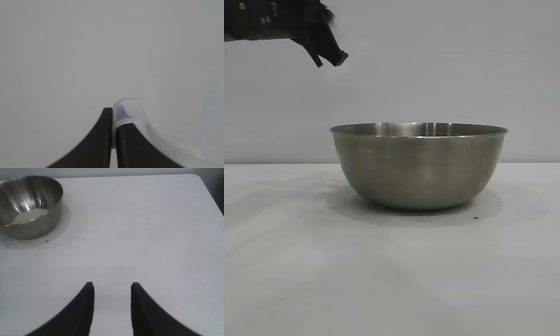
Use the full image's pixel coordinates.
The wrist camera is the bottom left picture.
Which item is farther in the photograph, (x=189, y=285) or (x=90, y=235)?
(x=90, y=235)

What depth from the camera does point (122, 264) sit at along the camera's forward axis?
15.79 inches

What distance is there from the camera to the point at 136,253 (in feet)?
1.372

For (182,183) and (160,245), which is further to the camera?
(182,183)

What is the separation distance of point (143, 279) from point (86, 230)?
0.206 meters

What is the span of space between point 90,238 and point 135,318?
0.372m

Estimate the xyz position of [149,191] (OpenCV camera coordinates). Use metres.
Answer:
(0.119, -0.184, 0.583)

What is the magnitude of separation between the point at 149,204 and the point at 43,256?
33.2 centimetres

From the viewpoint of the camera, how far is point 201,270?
0.380 meters

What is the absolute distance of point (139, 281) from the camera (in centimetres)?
37.1

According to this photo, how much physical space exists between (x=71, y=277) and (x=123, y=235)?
167 millimetres

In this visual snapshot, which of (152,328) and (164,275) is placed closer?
(152,328)

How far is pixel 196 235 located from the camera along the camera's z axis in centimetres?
44.5

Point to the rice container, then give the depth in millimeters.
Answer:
(31, 207), 533 millimeters

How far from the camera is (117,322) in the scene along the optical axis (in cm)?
31.9

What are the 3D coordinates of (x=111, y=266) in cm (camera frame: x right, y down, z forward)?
(-0.3, 4.2, 39.8)

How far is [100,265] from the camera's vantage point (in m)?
0.402

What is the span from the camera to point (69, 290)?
36.5cm
